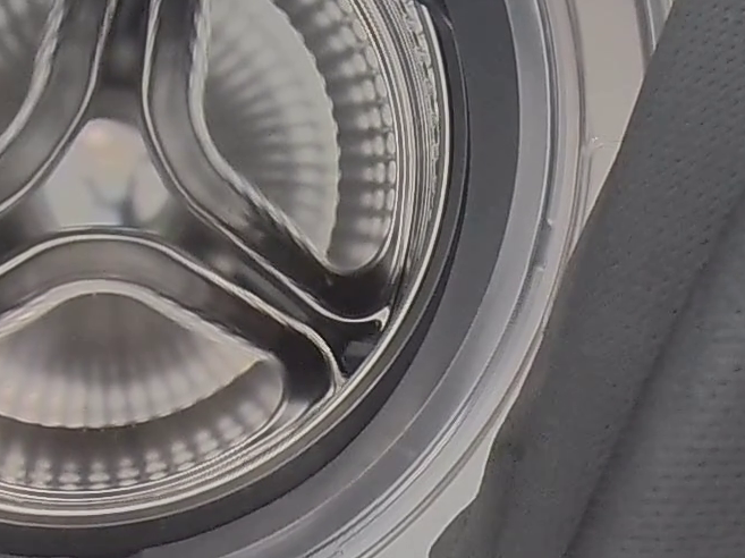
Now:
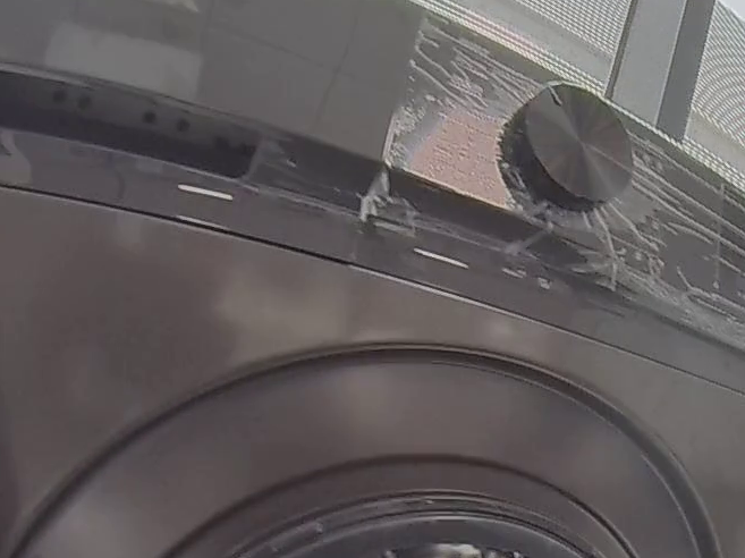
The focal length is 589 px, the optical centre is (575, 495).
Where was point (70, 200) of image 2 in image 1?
out of view
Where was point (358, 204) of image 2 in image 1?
out of view
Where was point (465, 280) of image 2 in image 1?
out of view
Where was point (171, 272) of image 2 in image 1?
out of view
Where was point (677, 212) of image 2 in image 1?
out of view
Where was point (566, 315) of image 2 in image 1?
out of view
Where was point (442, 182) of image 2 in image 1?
out of view
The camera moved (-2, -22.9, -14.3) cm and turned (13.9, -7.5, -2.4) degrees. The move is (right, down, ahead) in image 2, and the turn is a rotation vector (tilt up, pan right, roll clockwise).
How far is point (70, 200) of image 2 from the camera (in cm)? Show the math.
Same point in image 1: out of view, so can't triangulate
Depth by eye: about 15.2 cm
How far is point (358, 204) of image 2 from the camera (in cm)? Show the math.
Same point in image 1: out of view, so can't triangulate
Depth by eye: about 20.6 cm
